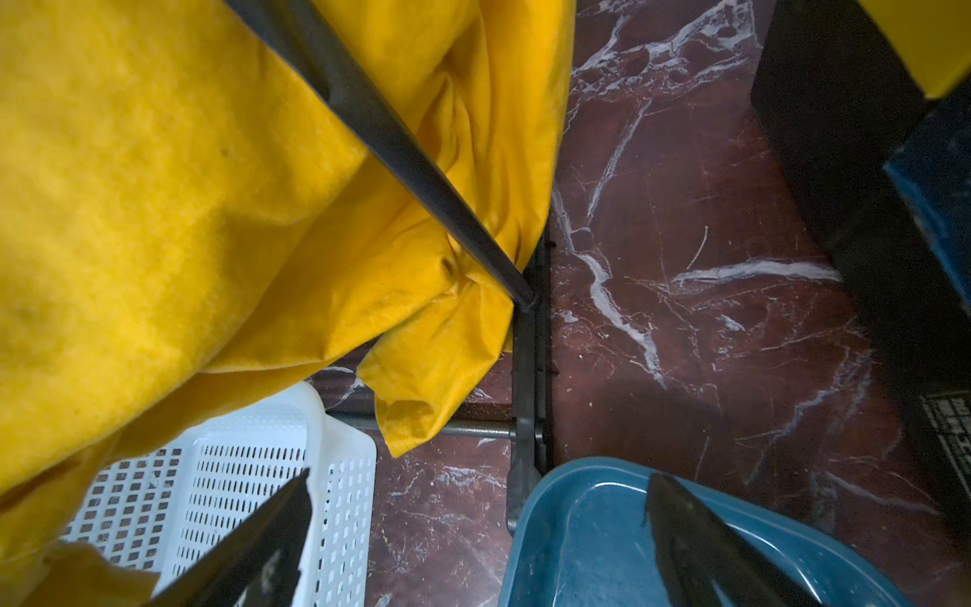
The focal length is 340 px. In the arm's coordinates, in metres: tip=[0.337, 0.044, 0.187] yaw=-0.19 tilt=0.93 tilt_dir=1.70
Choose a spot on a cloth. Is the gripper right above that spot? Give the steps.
Cloth: pixel (214, 245)
Spot straight below the gripper: (555, 473)
Gap right in the image: about -0.062 m
Gap up in the image: about 0.060 m
Image right, in the arm's axes = (cos(yaw), sin(yaw)) = (cos(-0.19), sin(-0.19)) = (0.982, -0.189)
Image up, in the arm's axes = (-sin(yaw), cos(yaw)) = (0.189, 0.982)
Move = gap right * image right + gap up * image up = -0.062 * (0.982, -0.189) + 0.060 * (0.189, 0.982) = (-0.050, 0.071) m
New position = tip + move = (0.337, 0.044) + (-0.050, 0.071) = (0.287, 0.115) m
Length of the move = sqrt((-0.050)^2 + 0.071^2) = 0.087 m
Lined up (within 0.02 m)? 0.087 >= 0.02, so no
